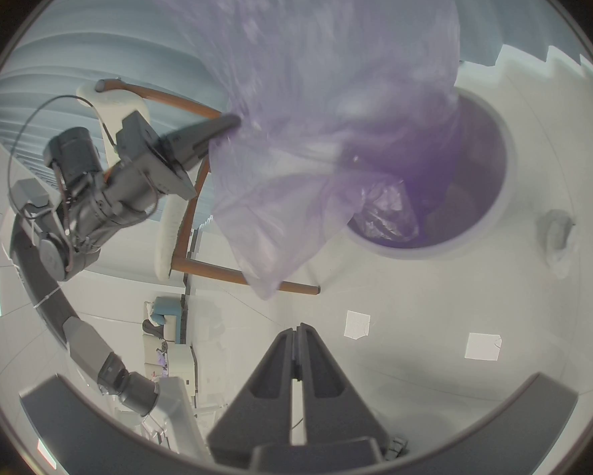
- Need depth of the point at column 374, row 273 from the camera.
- 0.399 metres
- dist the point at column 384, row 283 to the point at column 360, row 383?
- 0.270 metres
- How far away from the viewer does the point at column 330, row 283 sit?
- 0.500 metres
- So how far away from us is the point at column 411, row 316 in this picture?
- 0.305 metres
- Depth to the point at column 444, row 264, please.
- 0.275 metres
